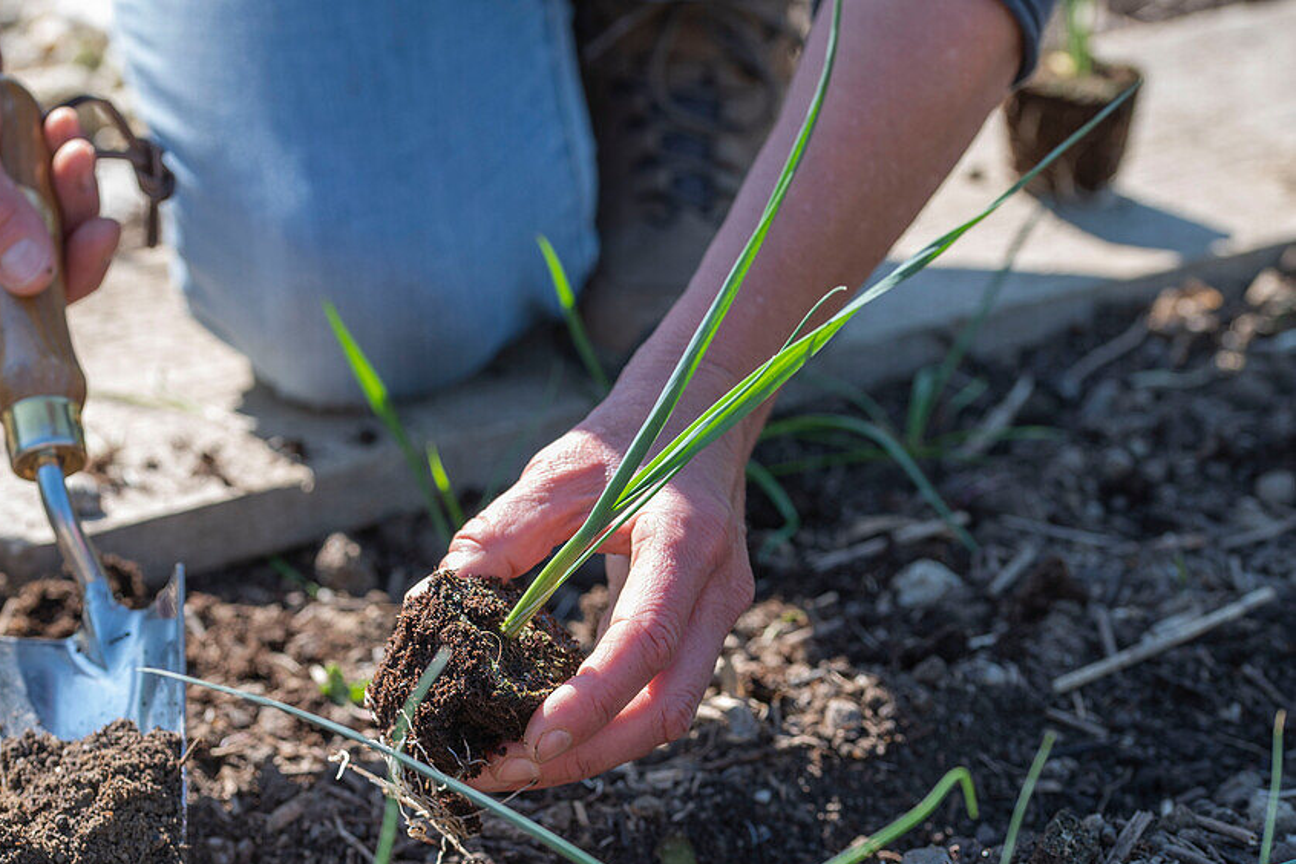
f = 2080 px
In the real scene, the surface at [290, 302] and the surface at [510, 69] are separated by 170 mm, point to point.
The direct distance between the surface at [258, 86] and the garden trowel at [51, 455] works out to 302 mm.
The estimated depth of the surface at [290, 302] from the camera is 1030 mm.
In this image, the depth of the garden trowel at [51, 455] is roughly 806 mm.
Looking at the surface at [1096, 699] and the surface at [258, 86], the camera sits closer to the surface at [1096, 699].
